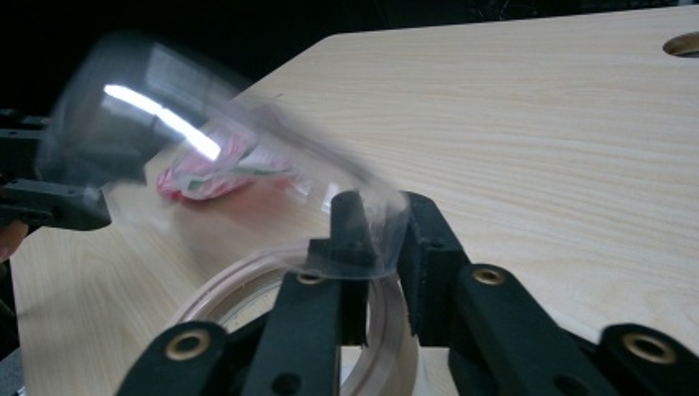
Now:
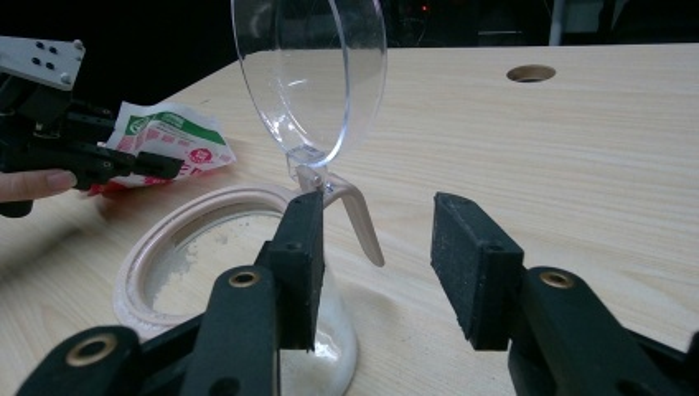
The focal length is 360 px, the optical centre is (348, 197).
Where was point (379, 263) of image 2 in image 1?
hidden
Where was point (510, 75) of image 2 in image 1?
[667, 47]
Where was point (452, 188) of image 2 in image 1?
[602, 221]
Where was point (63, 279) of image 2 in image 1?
[143, 303]
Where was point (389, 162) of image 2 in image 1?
[503, 177]
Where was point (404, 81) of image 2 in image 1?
[511, 64]
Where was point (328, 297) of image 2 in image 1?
[437, 374]
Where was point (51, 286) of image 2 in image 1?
[132, 309]
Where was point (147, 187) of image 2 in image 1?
[223, 197]
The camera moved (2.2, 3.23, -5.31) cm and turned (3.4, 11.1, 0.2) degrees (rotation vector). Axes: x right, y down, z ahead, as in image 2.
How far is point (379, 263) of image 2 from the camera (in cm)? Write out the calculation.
Match in image 1: hidden, so can't triangulate
Depth ≈ 20.3 cm
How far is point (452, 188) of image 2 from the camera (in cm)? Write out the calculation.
Match in image 1: (602, 221)
Lens distortion: small
Without the rotation = (602, 221) rotated by (-3.4, -11.1, -0.2) degrees = (510, 238)
Shift in x = 510 - 452 = 58 px
Pixels from centre = 510 - 348 = 162 px
Depth = (focal length × move right - pixels from centre × move ahead) / shift = (360 × 2.2 - 162 × (-5.31)) / 58 = (792 - (-860.22)) / 58 = 1652.22 / 58 = 28.5 cm
